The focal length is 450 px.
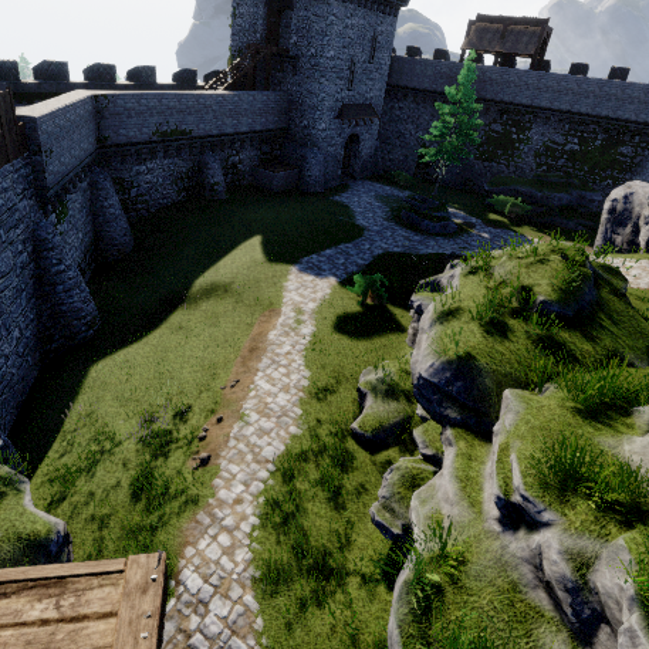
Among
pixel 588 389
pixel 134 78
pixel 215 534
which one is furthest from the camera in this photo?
pixel 134 78

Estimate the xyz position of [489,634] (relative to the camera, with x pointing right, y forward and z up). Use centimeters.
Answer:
(207, 618, -390)

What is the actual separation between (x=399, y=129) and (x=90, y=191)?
3189cm

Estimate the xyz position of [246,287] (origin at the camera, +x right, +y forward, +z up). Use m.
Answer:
(-3.75, 21.41, 1.82)

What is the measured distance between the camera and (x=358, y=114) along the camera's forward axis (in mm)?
36462

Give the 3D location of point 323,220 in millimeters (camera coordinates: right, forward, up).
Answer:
(-136, 28997, 6782)

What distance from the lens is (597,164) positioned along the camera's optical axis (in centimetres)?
3725

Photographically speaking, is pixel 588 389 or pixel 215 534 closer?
pixel 588 389

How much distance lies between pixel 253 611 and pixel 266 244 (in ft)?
61.7

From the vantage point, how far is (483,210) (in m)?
35.6

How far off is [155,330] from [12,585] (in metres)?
17.2

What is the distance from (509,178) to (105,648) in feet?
134

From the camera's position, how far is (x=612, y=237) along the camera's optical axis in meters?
21.1

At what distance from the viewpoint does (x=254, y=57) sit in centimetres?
3250

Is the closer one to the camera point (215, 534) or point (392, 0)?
point (215, 534)

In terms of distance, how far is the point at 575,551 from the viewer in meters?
5.99

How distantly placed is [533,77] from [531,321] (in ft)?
115

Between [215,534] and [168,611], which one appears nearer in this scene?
[168,611]

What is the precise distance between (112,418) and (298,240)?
14.5 m

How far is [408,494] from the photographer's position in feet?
31.8

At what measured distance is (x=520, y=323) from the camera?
420 inches

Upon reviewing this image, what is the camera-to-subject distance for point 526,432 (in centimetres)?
774

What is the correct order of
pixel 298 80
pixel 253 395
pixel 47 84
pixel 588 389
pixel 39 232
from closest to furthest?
pixel 588 389
pixel 253 395
pixel 39 232
pixel 47 84
pixel 298 80
